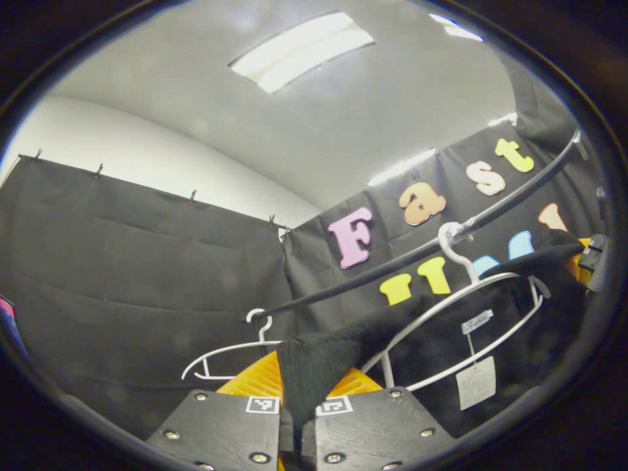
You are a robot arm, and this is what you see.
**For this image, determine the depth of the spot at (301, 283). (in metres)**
The spot at (301, 283) sits about 1.165 metres away.

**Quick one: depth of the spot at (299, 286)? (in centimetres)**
Estimated at 116.0 centimetres.

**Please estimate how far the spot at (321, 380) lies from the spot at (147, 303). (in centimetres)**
About 80.5 centimetres.

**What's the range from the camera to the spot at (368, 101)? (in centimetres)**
I'd estimate 175.9 centimetres.

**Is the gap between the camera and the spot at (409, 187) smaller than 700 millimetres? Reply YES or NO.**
NO

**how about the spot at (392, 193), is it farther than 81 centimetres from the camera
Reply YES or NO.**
YES

